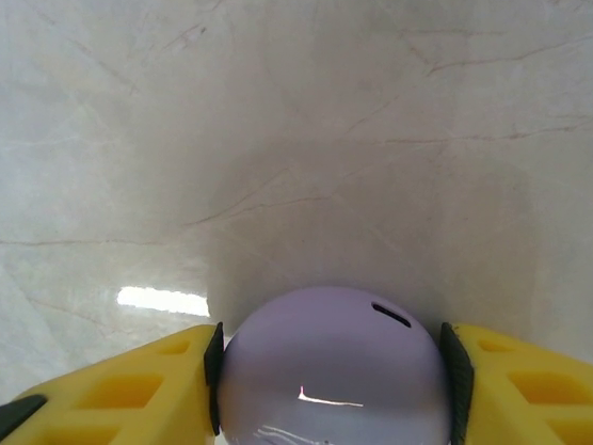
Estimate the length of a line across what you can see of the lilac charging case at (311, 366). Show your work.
Real size ≈ 4.2 cm
Edge pixels: (224, 366), (443, 366)
Apparent size = 443 − 224 = 219 px
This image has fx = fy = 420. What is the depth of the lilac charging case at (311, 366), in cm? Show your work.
Distance = focal length × real size / apparent size = 420 × 4.2 / 219 = 8.1 cm
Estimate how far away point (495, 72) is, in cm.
7.4
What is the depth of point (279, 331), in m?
0.079
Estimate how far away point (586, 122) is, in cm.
7.5
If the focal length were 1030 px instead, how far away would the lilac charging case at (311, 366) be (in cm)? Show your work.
Distance = focal length × real size / apparent size = 1030 × 4.2 / 219 = 19.8 cm
